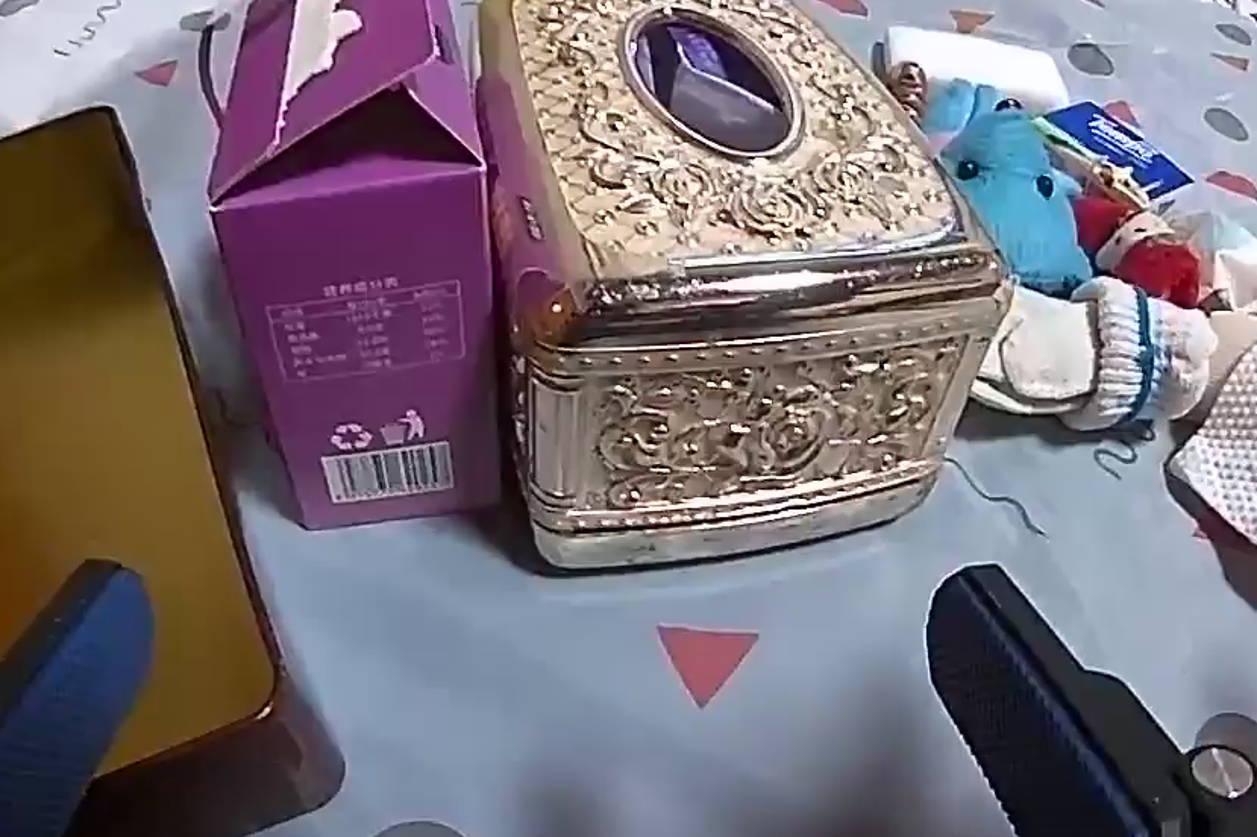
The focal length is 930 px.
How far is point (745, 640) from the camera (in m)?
0.236
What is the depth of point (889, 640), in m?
0.233
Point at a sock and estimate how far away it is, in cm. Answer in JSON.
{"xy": [1124, 357], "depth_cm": 25.9}
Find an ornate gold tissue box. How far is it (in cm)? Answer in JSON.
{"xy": [730, 250], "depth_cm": 20.0}
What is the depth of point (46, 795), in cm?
7.4
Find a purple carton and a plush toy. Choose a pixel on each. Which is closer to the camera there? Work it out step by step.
Purple carton: pixel (351, 220), depth ≈ 19.7 cm
Plush toy: pixel (1003, 167), depth ≈ 31.1 cm
Comparison: 19.7 < 31.1
Closer: purple carton
